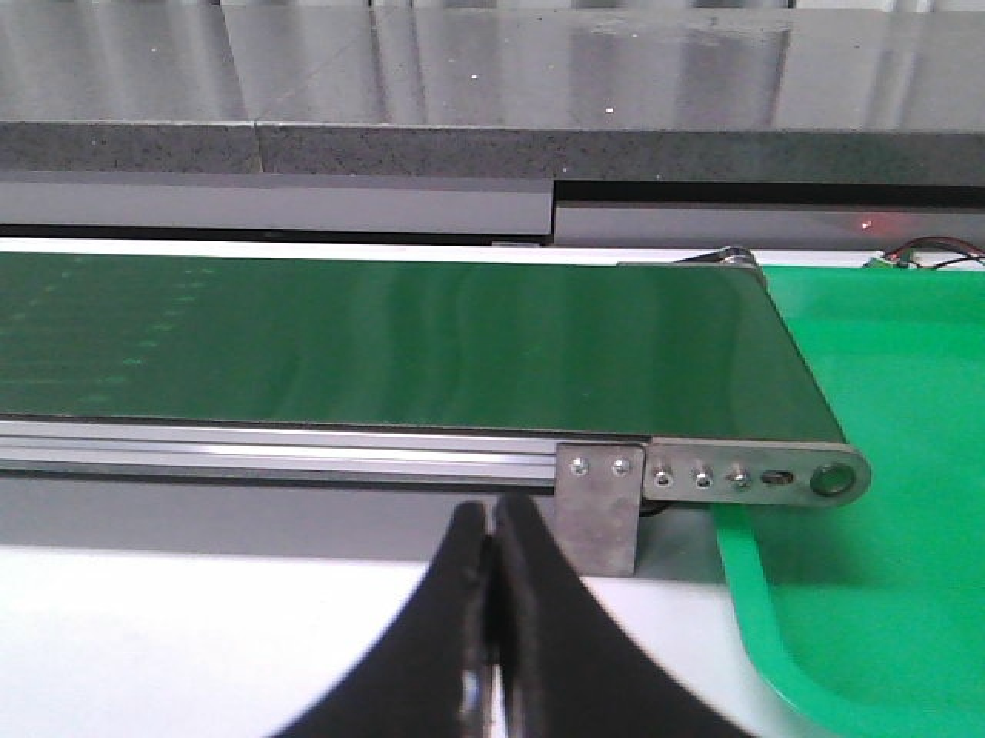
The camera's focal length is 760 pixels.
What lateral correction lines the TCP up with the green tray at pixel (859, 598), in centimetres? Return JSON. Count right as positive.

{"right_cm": 14.4}

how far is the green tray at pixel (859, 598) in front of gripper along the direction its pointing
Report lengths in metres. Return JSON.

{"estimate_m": 0.154}

